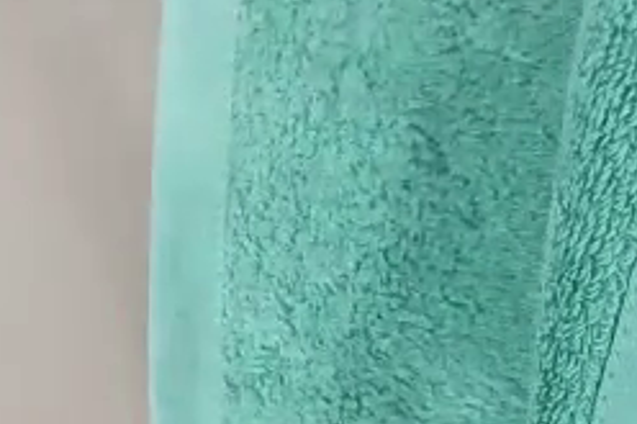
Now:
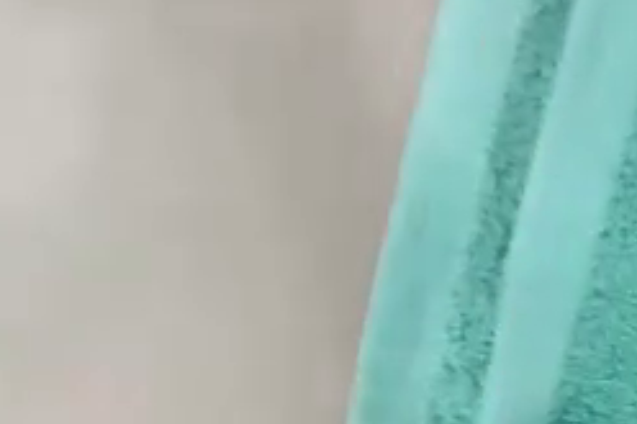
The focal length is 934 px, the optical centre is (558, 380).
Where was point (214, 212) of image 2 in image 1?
out of view
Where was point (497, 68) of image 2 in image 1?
[234, 86]
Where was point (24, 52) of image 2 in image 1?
out of view
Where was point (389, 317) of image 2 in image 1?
[172, 345]
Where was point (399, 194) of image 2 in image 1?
[161, 225]
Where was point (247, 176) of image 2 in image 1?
[22, 230]
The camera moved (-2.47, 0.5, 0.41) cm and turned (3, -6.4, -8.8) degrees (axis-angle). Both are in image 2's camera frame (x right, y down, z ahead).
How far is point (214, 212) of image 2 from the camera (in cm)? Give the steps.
In image 1: out of view, so can't triangulate
Estimated depth ≈ 19.4 cm
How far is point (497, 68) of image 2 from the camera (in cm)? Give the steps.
In image 1: (234, 86)
Lens distortion: too large to triangulate
Estimated depth ≈ 18.4 cm
